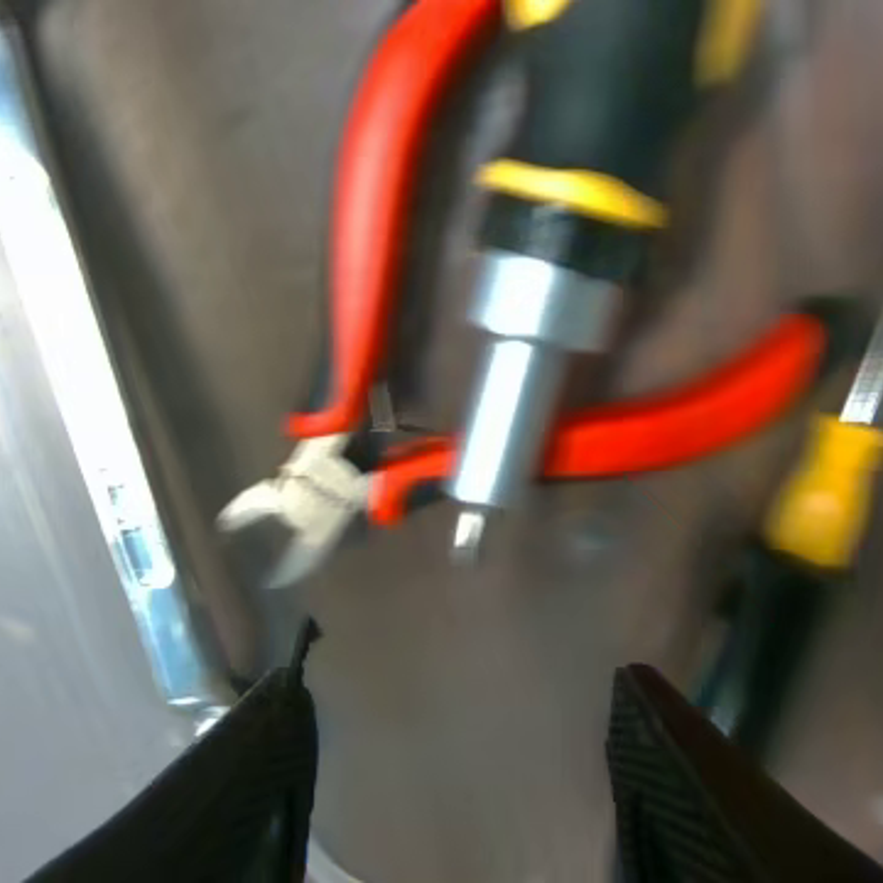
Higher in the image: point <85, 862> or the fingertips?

The fingertips.

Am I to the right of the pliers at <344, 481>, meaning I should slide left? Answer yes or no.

Yes.

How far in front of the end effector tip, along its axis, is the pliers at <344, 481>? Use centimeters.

About 4.7 cm.

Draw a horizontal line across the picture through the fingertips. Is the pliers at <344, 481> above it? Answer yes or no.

Yes.

